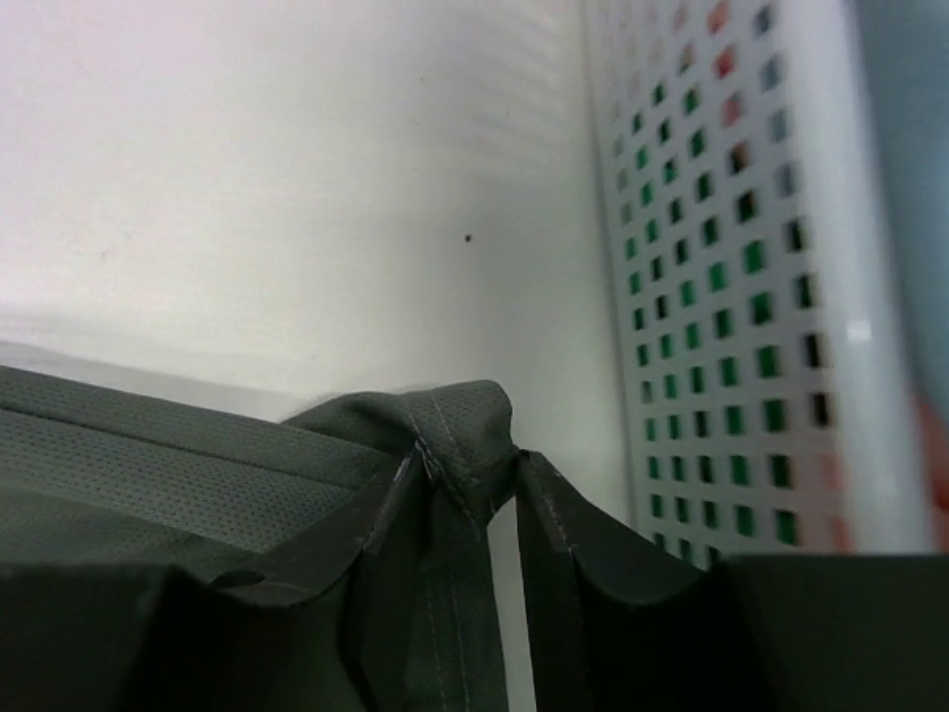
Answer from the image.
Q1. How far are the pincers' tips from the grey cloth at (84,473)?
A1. 8.4 centimeters

